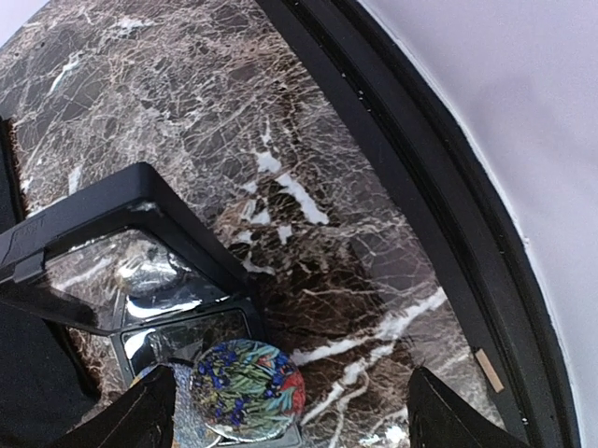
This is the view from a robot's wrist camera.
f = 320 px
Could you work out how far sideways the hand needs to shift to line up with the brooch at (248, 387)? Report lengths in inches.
left 0.6

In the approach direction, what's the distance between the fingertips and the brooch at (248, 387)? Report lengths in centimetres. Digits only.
0.7

